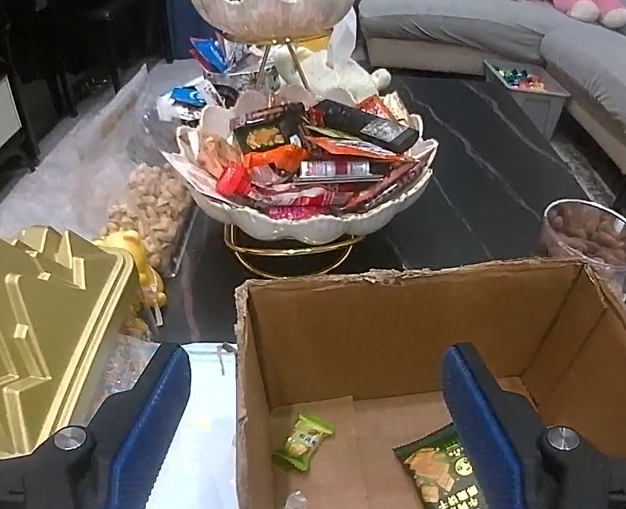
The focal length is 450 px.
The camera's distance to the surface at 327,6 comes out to 15.9 in.
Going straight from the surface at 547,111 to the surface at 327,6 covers 54.0 in.
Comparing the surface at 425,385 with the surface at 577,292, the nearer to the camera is the surface at 577,292.
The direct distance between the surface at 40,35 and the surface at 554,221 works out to 70.5 in.
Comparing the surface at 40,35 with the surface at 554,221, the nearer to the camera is the surface at 554,221.
